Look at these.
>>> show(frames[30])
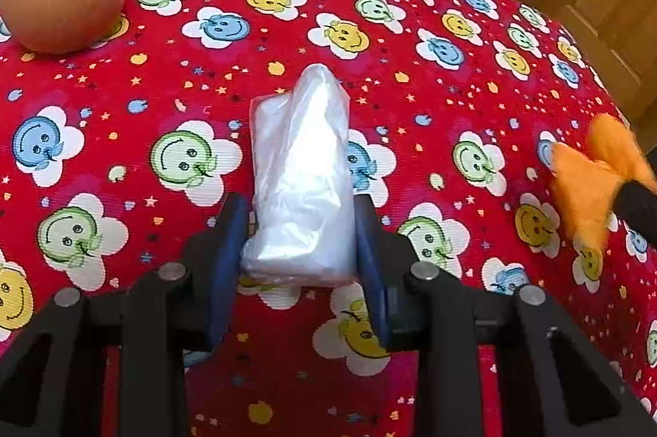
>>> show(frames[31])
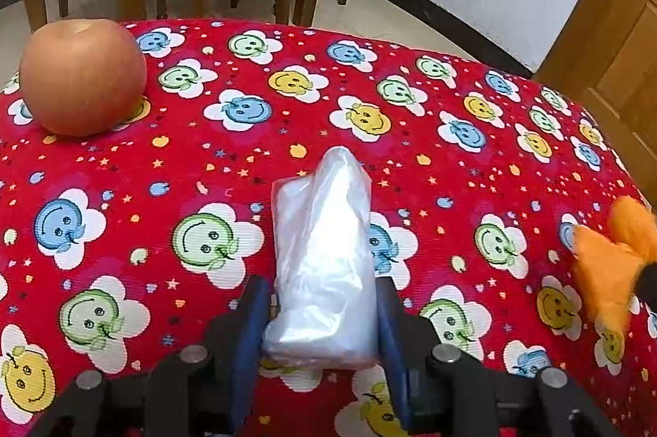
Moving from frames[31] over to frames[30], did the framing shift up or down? down
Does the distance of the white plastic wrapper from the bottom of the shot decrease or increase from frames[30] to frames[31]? decrease
